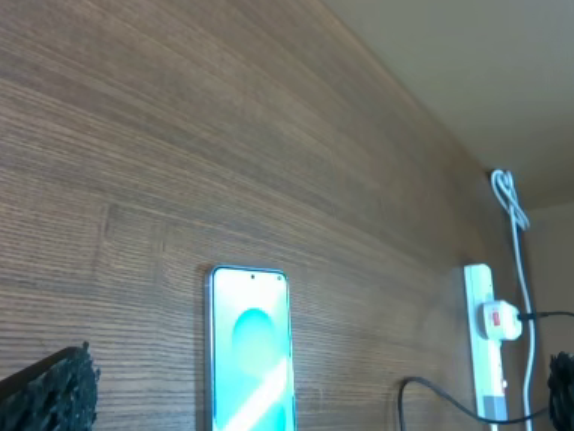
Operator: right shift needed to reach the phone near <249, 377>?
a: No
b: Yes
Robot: a
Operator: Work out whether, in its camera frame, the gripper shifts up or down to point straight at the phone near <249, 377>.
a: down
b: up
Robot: a
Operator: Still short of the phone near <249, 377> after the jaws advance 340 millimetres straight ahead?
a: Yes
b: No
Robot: b
